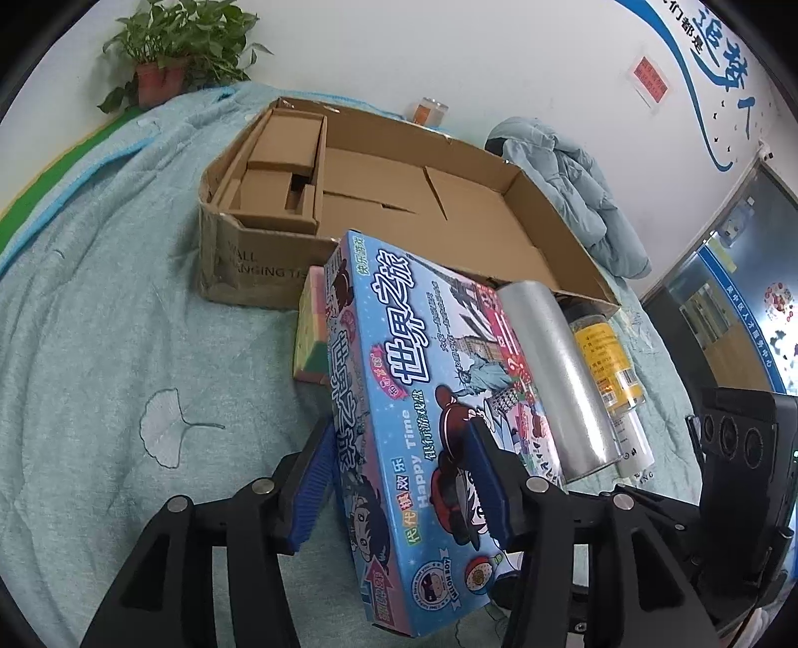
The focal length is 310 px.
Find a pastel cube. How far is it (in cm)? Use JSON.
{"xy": [312, 339], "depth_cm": 18.0}
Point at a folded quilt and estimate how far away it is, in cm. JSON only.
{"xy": [574, 185], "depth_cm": 60.9}
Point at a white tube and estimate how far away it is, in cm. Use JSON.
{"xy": [634, 444], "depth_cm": 28.1}
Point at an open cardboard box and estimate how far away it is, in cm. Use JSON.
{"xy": [240, 269], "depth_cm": 20.3}
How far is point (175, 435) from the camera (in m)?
0.156
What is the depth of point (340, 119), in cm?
42.2
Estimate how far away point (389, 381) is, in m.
0.123
